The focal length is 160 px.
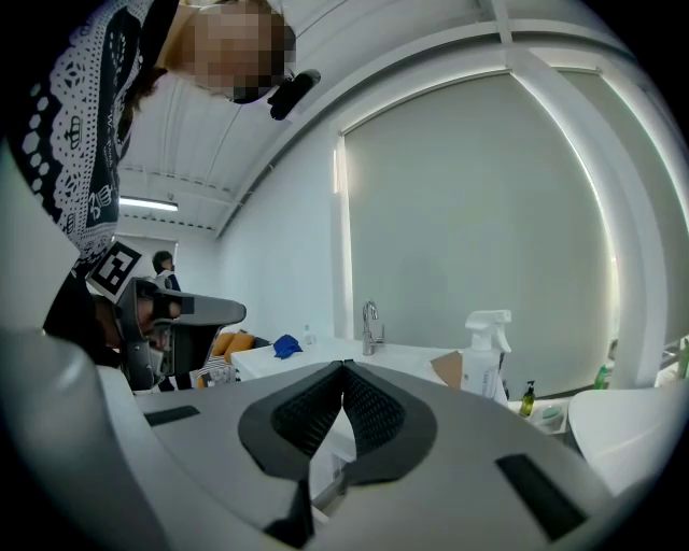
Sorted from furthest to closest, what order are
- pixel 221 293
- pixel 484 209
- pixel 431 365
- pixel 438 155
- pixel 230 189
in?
pixel 221 293 > pixel 230 189 > pixel 438 155 > pixel 484 209 > pixel 431 365

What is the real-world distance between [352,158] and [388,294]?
3.717 ft

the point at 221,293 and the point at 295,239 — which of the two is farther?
the point at 221,293

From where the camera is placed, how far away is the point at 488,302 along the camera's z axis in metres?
0.60

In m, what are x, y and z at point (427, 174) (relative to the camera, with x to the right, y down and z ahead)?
(0.489, -0.626, 0.780)

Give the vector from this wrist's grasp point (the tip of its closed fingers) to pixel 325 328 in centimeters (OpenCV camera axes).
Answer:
(-11.0, 24.1, 87.0)

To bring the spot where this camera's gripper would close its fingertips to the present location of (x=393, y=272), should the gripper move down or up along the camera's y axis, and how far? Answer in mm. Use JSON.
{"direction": "up", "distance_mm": 104}

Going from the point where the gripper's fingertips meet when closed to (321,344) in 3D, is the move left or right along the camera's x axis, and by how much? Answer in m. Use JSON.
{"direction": "left", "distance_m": 0.130}

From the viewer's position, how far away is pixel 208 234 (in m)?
3.21

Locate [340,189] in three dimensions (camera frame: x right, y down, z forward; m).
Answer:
(-0.028, -0.697, 1.124)

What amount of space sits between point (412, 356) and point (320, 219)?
997mm

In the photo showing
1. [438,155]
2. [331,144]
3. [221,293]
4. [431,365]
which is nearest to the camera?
[431,365]

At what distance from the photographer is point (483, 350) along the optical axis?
0.18 metres

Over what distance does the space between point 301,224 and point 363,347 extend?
1002 mm

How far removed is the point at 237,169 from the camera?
1.79 metres

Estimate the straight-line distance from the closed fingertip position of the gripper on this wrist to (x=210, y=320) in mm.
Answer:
148

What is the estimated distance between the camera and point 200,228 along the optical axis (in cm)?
306.7

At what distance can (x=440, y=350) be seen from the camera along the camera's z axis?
561mm

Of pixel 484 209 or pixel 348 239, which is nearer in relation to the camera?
pixel 484 209

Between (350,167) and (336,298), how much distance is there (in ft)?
3.48

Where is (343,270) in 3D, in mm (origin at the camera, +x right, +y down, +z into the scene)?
(-3, -72, 1056)

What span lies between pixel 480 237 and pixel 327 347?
3.240ft

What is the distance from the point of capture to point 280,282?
53.14 inches

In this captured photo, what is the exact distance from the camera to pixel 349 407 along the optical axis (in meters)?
0.09

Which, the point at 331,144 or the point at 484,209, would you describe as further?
the point at 331,144

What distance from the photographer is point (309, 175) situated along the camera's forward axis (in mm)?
1216

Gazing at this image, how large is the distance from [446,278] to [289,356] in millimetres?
879
